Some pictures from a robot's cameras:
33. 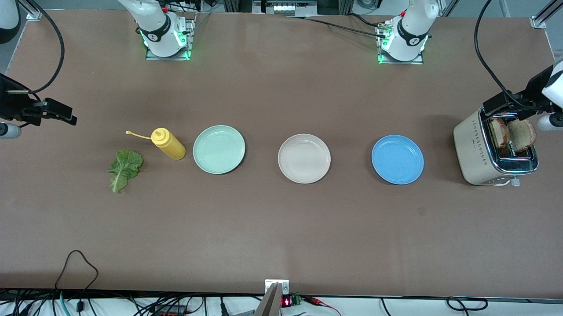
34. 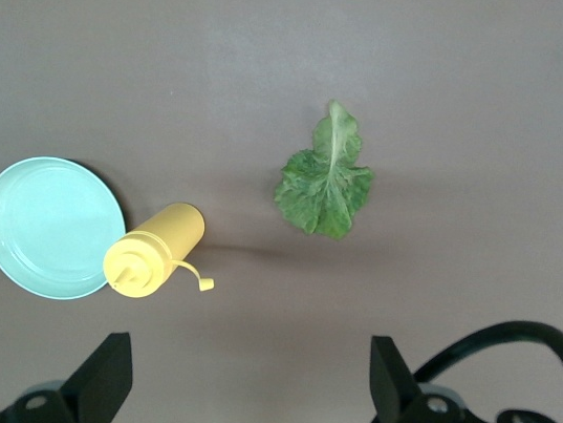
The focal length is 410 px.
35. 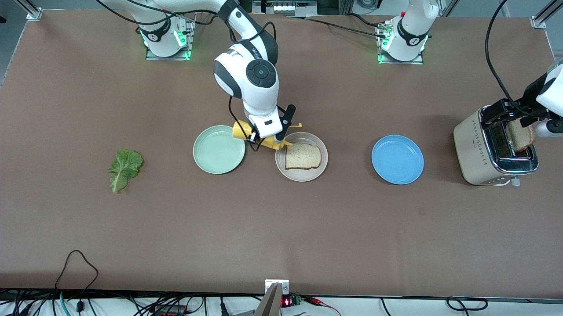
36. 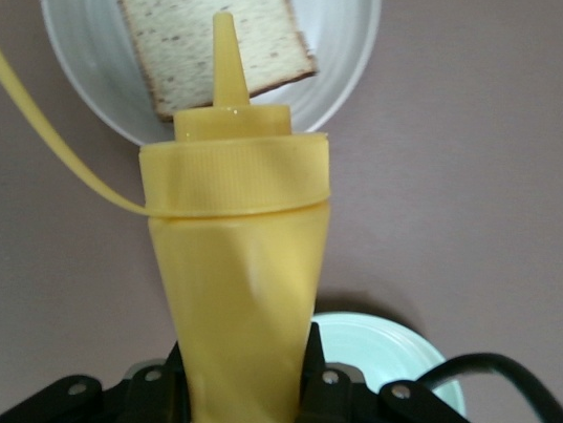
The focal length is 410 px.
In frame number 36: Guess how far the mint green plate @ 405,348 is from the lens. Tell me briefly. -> The distance between the lens and the mint green plate @ 405,348 is 0.313 m.
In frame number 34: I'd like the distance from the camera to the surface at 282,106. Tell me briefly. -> From where the picture was taken, the surface at 282,106 is about 0.512 m away.
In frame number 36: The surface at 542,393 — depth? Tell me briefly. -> From the lens, the surface at 542,393 is about 0.342 m away.
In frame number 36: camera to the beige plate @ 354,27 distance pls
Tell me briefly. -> The beige plate @ 354,27 lies at roughly 0.249 m from the camera.
